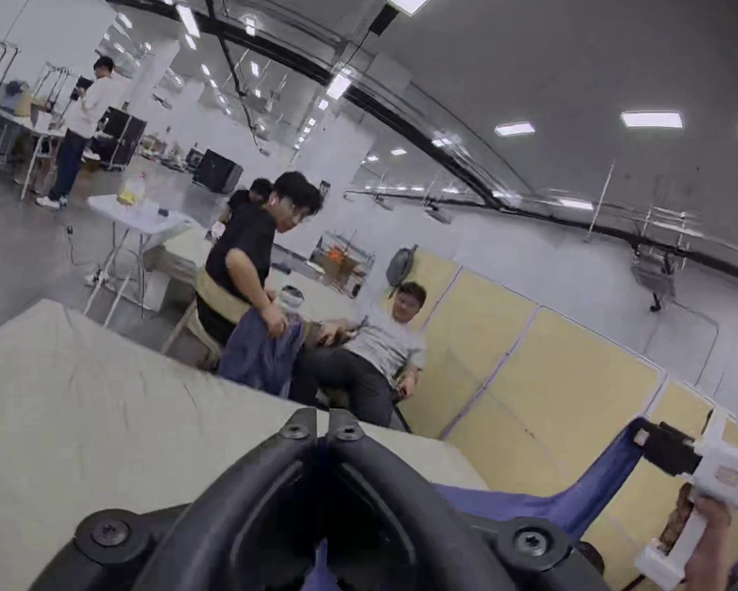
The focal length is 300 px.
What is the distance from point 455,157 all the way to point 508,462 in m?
6.724

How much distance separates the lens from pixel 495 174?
24.322 feet

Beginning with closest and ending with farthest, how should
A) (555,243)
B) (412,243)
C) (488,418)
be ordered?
(488,418), (412,243), (555,243)

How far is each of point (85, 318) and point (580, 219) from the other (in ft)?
25.348

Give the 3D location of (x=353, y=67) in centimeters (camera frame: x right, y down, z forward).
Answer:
(-17.1, -483.4, 524.1)

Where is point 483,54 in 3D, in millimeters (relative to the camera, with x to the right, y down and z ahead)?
(2239, -4229, 4061)

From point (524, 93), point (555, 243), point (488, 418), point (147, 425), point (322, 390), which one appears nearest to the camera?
point (147, 425)

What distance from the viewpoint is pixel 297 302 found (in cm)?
213.6

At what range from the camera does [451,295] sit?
269.9 centimetres

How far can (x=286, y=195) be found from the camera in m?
1.261

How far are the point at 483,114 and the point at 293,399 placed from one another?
7209 millimetres

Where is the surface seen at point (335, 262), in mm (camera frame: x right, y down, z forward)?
(-720, -703, 6442)

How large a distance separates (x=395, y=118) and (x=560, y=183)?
14.762ft

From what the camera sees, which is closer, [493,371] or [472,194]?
[493,371]

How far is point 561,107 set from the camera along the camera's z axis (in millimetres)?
4129

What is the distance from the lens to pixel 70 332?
62.7cm

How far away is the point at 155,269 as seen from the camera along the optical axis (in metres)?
1.688

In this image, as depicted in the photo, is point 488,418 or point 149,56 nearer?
point 488,418

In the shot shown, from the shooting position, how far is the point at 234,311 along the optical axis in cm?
111.1

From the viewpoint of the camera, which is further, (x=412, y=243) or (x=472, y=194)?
(x=472, y=194)

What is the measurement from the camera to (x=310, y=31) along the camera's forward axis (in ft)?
14.541

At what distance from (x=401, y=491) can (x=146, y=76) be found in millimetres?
8010

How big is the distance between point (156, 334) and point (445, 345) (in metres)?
2.173
